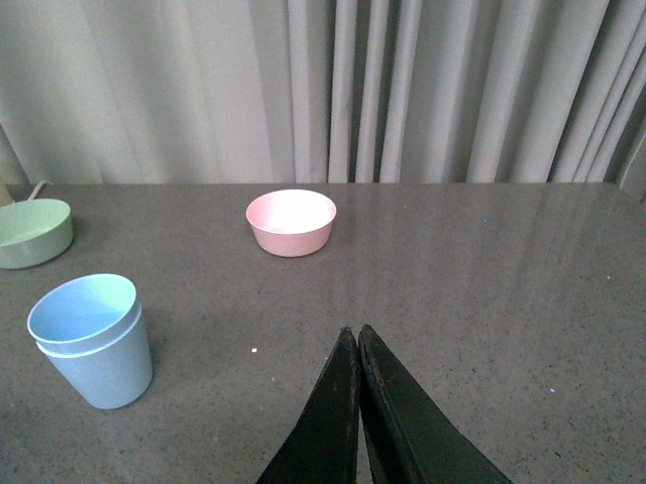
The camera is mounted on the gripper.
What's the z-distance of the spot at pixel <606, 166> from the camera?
699 mm
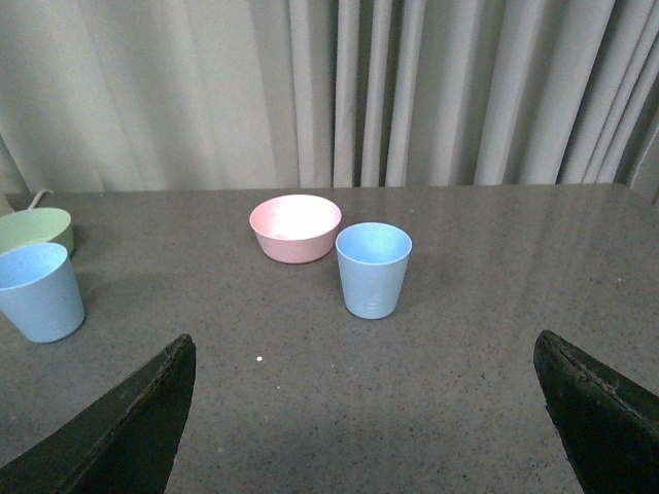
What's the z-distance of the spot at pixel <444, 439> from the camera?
323 mm
